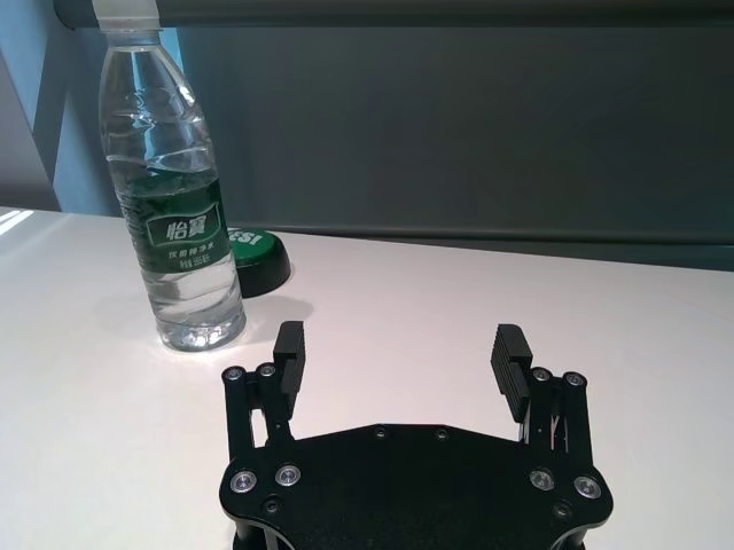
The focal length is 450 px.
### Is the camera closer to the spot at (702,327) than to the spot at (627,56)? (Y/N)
Y.

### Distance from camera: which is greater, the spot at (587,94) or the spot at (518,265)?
spot at (587,94)

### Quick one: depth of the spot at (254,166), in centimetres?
91.5

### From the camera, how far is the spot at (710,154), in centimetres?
69.2

